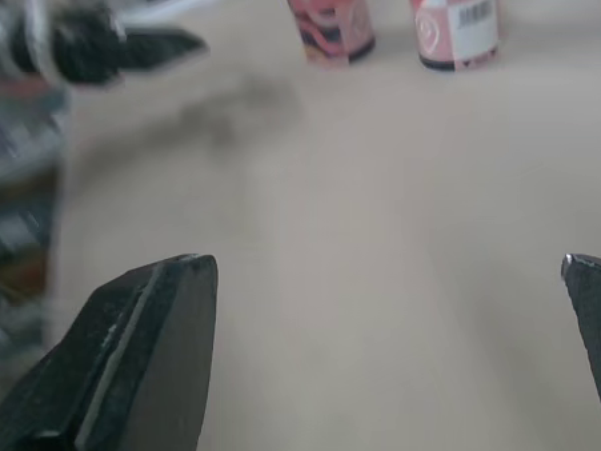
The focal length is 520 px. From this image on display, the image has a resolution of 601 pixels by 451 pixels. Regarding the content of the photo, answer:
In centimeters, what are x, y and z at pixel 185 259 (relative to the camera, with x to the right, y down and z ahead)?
(-1.8, 0.5, 8.6)

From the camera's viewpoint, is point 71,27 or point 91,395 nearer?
point 91,395

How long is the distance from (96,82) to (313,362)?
29.9 cm

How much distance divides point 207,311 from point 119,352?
0.031 meters

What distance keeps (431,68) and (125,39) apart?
232 millimetres

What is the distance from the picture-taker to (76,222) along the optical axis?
0.398 meters

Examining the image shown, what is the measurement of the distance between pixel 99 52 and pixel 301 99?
0.155 metres

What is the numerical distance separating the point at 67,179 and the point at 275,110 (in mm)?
183

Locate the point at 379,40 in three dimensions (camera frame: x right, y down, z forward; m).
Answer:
(0.071, -0.166, 0.466)

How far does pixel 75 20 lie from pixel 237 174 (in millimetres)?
170

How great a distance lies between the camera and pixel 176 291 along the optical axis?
7.6 centimetres

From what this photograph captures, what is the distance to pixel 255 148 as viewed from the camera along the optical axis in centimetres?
39.3

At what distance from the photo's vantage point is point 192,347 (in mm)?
82

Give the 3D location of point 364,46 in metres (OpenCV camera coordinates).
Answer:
(0.056, -0.158, 0.456)

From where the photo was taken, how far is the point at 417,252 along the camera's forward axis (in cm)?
26.0

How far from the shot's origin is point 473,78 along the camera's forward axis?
37.2cm

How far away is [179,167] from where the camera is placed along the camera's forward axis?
407 mm

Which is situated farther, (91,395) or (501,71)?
(501,71)

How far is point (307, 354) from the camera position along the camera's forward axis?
9.26 inches

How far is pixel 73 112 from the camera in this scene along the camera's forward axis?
1.818ft
